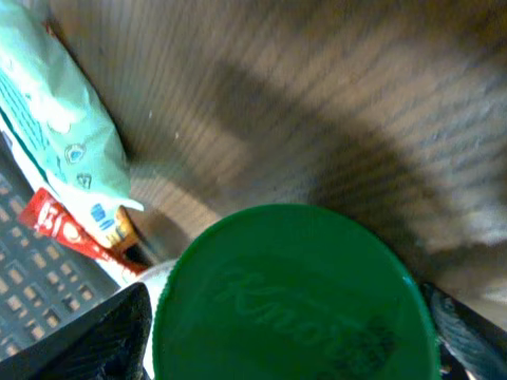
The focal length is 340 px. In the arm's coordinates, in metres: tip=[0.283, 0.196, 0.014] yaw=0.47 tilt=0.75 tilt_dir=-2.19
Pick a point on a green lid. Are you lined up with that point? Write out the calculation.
Green lid: pixel (290, 304)
Spot straight below the gripper: (337, 248)
Error right in the image: about 0.005 m (measured parallel to the ground, though from here the point appears left of the landing spot)
Error up in the image: about 0.017 m (measured parallel to the ground, though from here the point appears below the landing spot)
Image right, in the arm's axes = (cos(yaw), sin(yaw)) = (cos(0.47), sin(0.47)) = (0.892, 0.453)
Image up, in the arm's axes = (-sin(yaw), cos(yaw)) = (-0.453, 0.892)
Move = error right * image right + error up * image up = 0.005 * (0.892, 0.453) + 0.017 * (-0.453, 0.892) = (-0.003, 0.017) m
Goal = tip + move = (0.283, 0.196) + (-0.003, 0.017) = (0.280, 0.213) m
Length of the move = sqrt((-0.003)^2 + 0.017^2) = 0.017 m
Lined up (within 0.02 m)? 0.017 < 0.02, so yes
